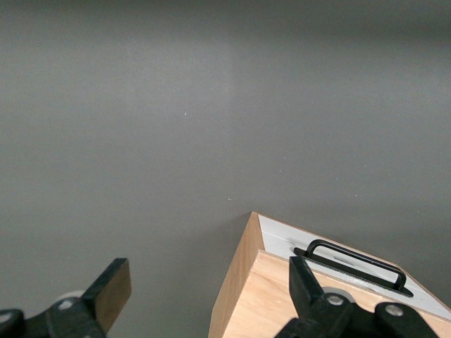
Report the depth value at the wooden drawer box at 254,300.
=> About 401 mm.
